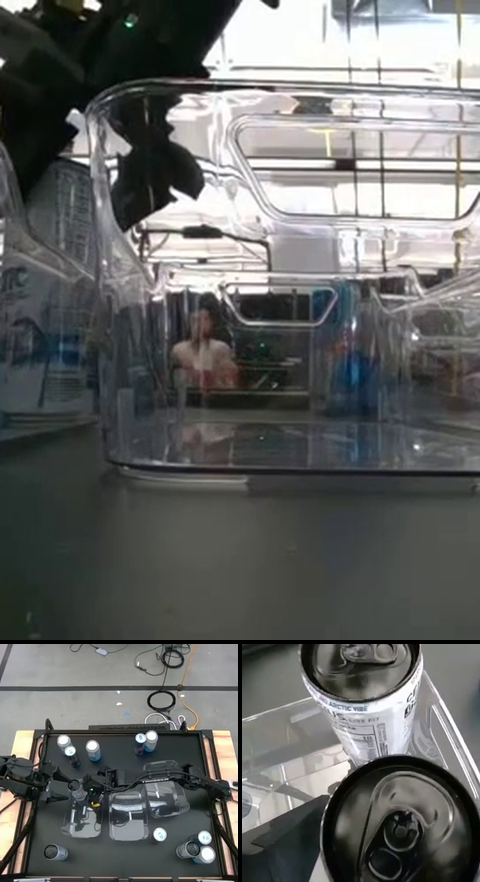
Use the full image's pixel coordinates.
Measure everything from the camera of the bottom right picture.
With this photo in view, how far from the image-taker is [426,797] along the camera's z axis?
0.258ft

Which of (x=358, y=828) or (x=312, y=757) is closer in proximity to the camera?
(x=358, y=828)

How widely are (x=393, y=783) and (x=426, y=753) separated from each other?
0.17 meters

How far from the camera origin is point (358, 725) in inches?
4.09

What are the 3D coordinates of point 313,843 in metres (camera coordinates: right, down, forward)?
(-0.019, 0.033, 0.090)

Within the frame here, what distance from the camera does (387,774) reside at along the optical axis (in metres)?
0.08

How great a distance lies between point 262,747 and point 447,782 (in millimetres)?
249

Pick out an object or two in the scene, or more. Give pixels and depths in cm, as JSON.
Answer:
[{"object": "dark-topped can", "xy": [401, 822], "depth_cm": 7.5}]

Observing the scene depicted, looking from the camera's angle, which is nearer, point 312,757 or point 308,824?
point 308,824

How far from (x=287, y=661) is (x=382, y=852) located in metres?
0.31

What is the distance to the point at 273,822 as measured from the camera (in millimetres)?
76

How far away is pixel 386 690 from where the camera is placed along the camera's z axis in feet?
0.29

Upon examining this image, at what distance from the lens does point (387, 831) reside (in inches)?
2.94

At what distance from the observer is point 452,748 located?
0.792ft

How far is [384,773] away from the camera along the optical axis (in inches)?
3.34

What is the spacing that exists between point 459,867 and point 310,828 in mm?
57

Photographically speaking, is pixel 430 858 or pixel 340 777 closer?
pixel 430 858

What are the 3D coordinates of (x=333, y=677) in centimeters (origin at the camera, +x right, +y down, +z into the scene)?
(-1.2, -3.7, 9.5)
